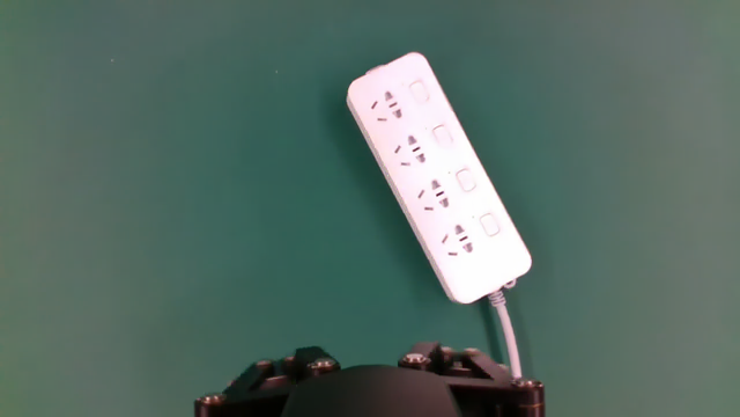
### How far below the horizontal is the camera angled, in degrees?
about 83°

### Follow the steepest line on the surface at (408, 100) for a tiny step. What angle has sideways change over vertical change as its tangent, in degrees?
about 88°

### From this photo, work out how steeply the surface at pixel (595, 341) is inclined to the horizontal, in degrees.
about 0°

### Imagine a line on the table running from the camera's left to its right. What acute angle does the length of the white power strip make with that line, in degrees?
about 62°

